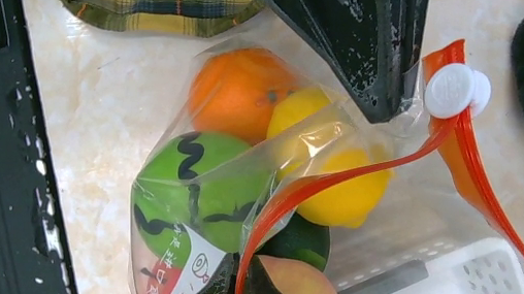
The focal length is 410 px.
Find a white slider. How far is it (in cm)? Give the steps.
Position in the image: (457, 88)
Edge pixels: (457, 63), (457, 113)
Apparent span = 113 - 63 = 50 px
Actual span ≈ 1.4 cm
Distance from the camera = focal length * actual span / apparent span = 410 * 1.4 / 50 = 11.5 cm
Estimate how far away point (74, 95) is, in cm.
33.0
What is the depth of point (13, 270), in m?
0.33
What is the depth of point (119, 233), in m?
0.34
